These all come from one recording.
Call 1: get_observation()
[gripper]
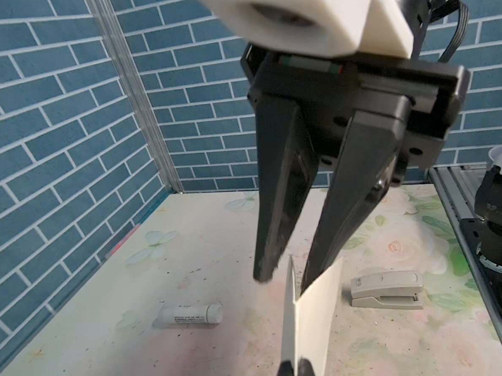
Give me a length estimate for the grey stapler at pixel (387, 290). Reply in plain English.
A ruler laid along the grey stapler at pixel (387, 290) would read about 104 millimeters.
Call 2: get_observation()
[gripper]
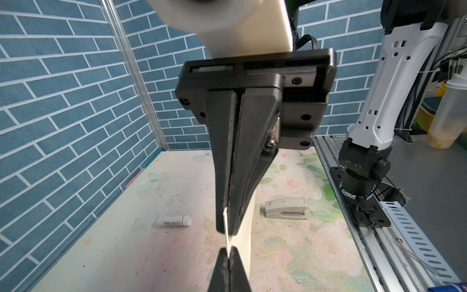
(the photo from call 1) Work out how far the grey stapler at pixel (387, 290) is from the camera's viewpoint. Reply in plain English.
Looking through the camera, the grey stapler at pixel (387, 290) is about 412 millimeters away.
